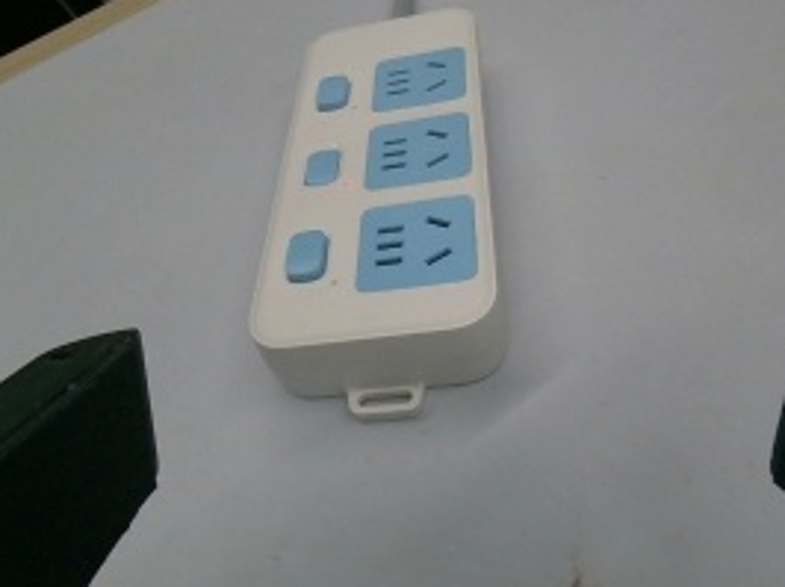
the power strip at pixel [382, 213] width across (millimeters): 68
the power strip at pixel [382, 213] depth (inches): 8
